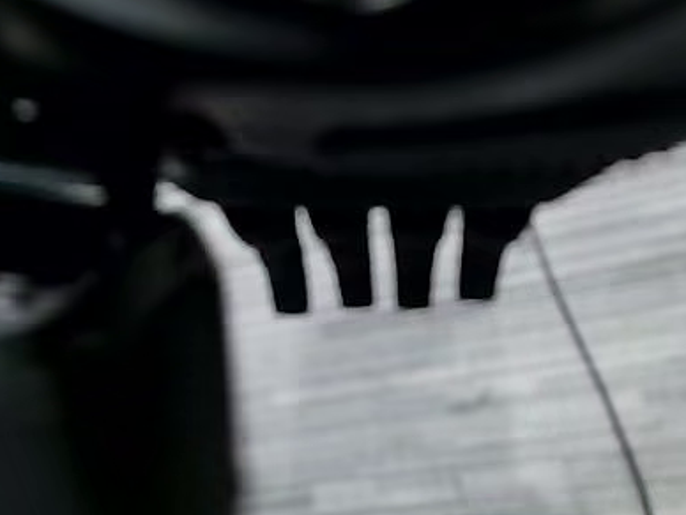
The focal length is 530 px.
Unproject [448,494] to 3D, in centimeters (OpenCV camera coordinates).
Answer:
(11.0, 25.0, 53.2)

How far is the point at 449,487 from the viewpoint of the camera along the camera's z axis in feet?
1.750

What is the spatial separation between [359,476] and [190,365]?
56.0 cm

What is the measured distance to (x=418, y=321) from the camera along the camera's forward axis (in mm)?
594

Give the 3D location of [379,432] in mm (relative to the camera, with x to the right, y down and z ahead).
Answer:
(40, 196, 578)

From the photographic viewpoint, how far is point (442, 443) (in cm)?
54.8

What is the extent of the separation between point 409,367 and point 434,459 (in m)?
0.103

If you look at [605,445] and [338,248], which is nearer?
[338,248]

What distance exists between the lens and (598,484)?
488 mm

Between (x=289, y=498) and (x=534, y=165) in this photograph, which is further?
(x=289, y=498)

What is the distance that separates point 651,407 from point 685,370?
0.164 ft

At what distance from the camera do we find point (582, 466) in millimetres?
497

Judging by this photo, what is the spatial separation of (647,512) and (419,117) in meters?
0.571

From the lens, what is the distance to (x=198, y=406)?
67mm

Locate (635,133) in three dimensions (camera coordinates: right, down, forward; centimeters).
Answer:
(3.0, -1.3, 5.4)

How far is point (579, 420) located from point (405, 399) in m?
0.185

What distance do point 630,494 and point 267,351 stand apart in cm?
43.3

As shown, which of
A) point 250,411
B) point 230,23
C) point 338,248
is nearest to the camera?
point 230,23

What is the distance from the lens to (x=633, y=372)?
50.3 centimetres

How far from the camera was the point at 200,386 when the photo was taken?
6.8cm

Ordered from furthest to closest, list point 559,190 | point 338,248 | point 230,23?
point 338,248, point 559,190, point 230,23

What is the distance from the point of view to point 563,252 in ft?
1.829

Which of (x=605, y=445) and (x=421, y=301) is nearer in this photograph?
(x=421, y=301)
